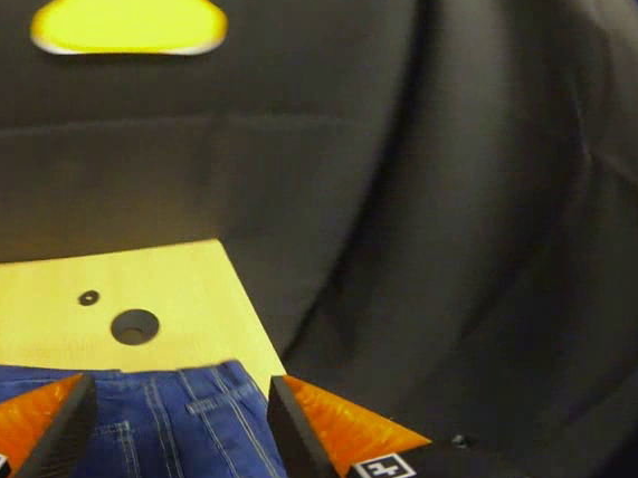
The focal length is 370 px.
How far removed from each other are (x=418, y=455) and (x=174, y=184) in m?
0.346

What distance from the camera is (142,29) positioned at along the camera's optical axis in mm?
201

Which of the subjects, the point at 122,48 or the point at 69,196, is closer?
the point at 122,48

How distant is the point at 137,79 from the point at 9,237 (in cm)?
24.2

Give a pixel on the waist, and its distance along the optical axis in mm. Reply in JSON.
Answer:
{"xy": [188, 440], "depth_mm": 236}

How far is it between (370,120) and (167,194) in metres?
0.271

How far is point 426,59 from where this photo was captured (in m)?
0.414

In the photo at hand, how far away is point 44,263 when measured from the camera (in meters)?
0.345

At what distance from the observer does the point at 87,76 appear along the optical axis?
0.659 ft

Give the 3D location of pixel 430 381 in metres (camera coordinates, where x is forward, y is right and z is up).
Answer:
(0.564, 0.218, -0.270)

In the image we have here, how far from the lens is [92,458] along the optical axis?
0.189 meters

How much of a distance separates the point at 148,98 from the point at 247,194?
0.626ft

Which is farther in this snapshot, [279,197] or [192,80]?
[279,197]

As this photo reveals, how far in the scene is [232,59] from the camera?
0.881ft

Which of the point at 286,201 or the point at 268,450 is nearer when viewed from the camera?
the point at 268,450

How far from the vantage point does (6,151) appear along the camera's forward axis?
0.652ft

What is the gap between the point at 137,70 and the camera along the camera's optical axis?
22.4cm

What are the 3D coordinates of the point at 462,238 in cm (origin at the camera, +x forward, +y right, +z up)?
(50.0, 21.6, -0.1)
